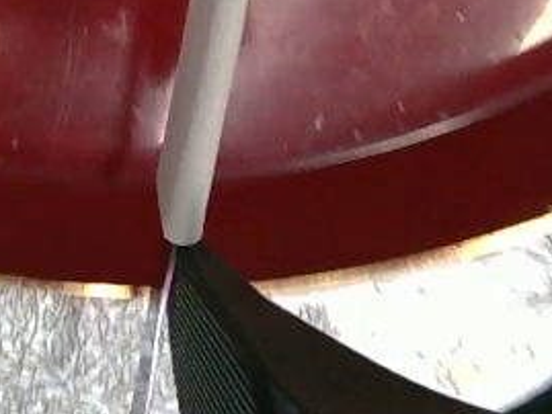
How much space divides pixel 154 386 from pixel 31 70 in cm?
9.4

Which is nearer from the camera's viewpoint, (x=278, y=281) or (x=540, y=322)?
(x=278, y=281)

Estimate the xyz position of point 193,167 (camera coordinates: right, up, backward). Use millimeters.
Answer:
(-14, 7, -148)

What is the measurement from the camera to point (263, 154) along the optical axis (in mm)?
182

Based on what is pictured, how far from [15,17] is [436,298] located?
0.115 meters

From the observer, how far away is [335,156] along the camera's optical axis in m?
0.184

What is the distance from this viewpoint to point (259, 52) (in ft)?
0.552

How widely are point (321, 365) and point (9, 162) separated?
0.102 meters

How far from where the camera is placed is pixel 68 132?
0.172 m

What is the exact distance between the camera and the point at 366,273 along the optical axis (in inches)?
6.90

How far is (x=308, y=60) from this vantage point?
171 mm

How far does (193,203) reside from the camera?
15.0cm

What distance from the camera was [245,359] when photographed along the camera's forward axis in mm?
93

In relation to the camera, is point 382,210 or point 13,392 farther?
point 13,392

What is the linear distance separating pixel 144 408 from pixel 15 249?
0.077 metres

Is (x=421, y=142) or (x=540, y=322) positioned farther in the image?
(x=540, y=322)

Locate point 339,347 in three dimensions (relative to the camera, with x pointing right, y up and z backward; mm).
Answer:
(6, -15, -100)

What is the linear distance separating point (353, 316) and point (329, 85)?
0.064 m

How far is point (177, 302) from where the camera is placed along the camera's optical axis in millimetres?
130

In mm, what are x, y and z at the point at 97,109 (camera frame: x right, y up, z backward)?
(-35, 19, -170)
